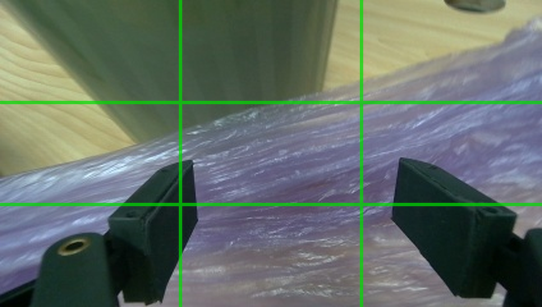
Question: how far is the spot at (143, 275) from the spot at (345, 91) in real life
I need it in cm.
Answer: 17 centimetres

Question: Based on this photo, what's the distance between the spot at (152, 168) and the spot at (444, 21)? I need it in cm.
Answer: 27 centimetres

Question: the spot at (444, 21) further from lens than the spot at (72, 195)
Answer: Yep

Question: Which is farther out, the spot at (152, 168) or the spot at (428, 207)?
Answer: The spot at (152, 168)

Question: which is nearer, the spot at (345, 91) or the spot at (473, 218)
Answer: The spot at (473, 218)

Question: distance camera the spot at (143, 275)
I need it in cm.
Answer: 7 centimetres

